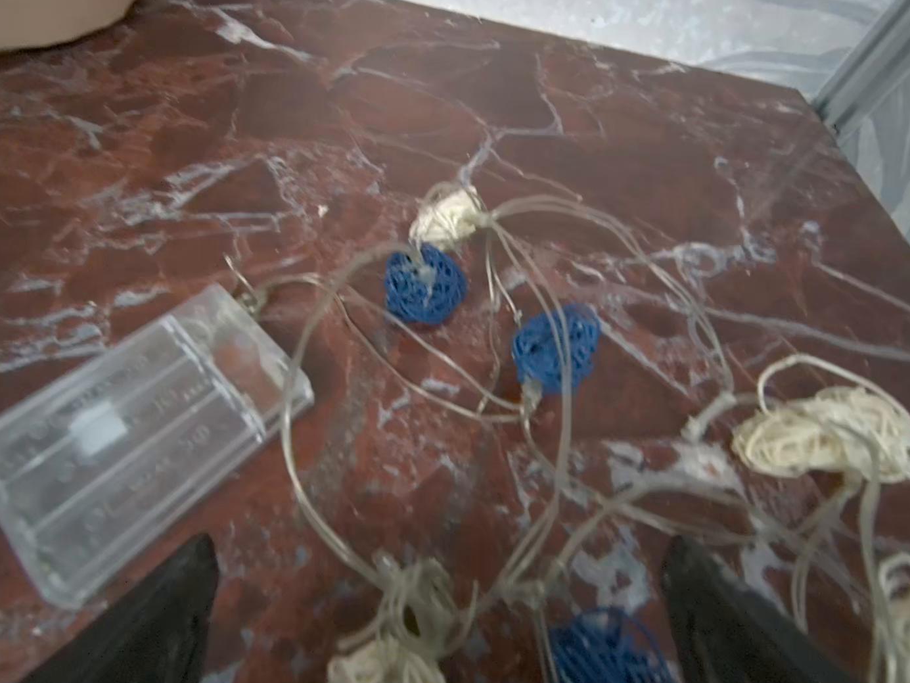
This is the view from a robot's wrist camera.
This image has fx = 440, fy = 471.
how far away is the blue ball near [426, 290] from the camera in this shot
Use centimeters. 16.9
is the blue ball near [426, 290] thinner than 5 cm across yep
